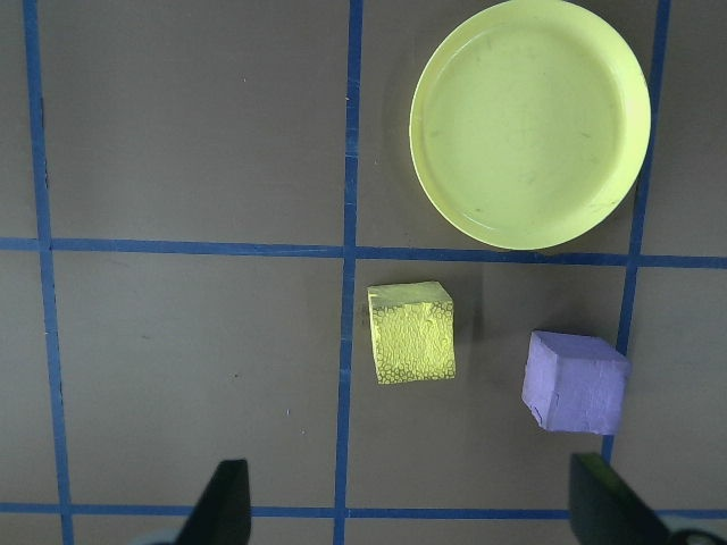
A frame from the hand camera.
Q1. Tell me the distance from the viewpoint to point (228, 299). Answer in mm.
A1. About 437 mm from the camera.

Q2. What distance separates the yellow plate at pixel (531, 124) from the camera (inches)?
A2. About 16.3 in from the camera.

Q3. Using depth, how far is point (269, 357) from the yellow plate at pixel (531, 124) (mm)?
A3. It comes to 287 mm.

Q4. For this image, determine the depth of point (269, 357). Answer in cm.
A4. It's about 44.8 cm away.

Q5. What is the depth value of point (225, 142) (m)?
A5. Roughly 0.412 m.

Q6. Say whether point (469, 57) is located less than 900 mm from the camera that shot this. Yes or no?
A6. yes

